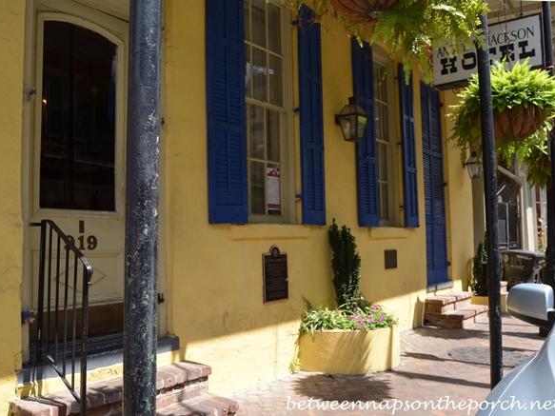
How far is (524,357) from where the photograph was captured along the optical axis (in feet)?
20.3

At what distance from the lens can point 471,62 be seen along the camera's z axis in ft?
19.4

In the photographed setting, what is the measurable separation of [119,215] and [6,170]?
3.89 ft

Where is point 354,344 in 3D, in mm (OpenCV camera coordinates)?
(818, 1446, 5429)

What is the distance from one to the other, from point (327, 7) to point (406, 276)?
16.2 feet

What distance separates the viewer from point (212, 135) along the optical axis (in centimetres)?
471

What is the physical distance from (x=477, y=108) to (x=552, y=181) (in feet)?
5.75

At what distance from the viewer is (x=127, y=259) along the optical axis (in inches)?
70.3

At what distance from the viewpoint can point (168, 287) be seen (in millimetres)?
4317

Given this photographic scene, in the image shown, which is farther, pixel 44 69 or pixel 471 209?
pixel 471 209

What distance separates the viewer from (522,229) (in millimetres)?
14851

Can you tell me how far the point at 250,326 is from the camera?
5.05 metres

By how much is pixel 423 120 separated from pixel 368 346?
4.96m

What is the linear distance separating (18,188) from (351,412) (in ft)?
10.3

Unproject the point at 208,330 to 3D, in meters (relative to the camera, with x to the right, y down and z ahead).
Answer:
(-0.63, 1.11, 4.59)

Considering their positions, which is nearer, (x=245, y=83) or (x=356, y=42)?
(x=245, y=83)

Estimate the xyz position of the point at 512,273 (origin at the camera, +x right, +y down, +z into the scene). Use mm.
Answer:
(4824, 1349, 10560)

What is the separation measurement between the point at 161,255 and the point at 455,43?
110 inches

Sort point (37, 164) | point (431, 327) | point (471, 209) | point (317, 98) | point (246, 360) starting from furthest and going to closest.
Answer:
point (471, 209) > point (431, 327) > point (317, 98) > point (246, 360) > point (37, 164)

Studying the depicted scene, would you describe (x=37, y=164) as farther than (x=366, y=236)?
No

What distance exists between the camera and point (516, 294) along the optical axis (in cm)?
260

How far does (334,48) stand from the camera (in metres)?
6.56

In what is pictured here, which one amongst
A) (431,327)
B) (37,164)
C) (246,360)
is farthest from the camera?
(431,327)
